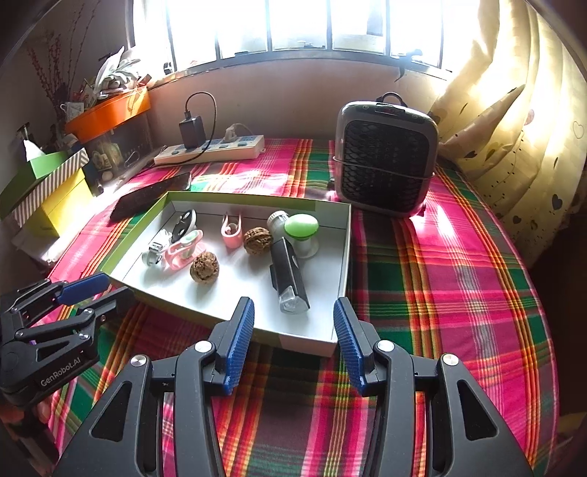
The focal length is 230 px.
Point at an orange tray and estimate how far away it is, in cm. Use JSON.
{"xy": [133, 101], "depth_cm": 38.3}
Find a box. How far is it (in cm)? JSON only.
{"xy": [172, 292], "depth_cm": 20.0}
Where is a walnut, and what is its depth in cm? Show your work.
Pixel: (257, 239)
Edge pixels: (258, 227), (258, 254)
Size in pixels = 254 - 227 = 27 px
Physical size ≈ 2.7 cm
Depth = focal length * physical size / size in pixels = 230 * 2.7 / 27 = 23.0 cm
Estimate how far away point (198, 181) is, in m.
0.36
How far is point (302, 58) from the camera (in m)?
0.39
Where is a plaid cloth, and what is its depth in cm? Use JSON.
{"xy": [439, 282], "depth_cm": 19.4}
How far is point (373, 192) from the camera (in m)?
0.24
